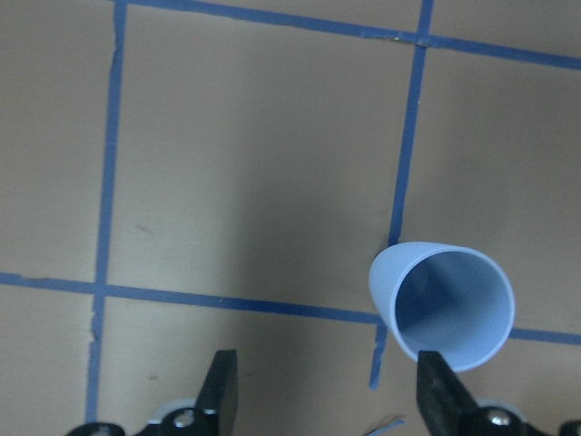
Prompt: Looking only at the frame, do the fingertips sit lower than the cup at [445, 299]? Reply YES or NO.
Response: YES.

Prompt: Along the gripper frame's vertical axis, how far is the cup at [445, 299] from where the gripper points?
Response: Go 1.1 in down.

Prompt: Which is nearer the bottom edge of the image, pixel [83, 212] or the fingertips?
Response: The fingertips are nearer the bottom of the image than pixel [83, 212].

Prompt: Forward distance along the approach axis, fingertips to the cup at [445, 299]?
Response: The cup at [445, 299]: 7.2 in.

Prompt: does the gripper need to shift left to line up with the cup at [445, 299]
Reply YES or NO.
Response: NO

